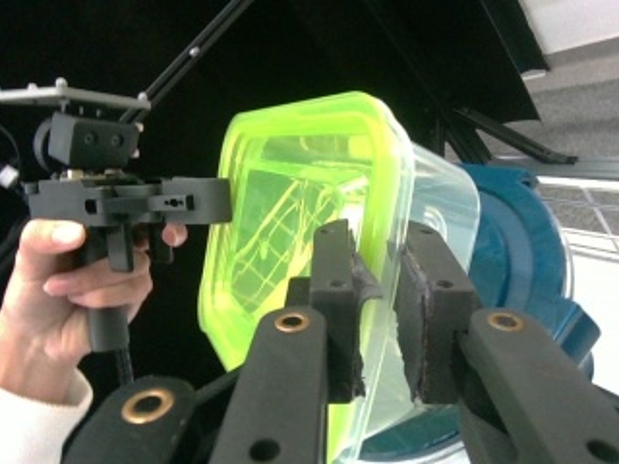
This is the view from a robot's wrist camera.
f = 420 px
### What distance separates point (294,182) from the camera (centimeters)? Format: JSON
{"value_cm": 19}

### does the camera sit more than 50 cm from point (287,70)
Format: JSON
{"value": true}

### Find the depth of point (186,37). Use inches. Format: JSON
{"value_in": 44}

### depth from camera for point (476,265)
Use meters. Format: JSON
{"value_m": 0.17}

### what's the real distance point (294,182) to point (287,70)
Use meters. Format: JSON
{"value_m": 1.20}

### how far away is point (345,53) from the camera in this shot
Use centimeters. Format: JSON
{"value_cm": 136}

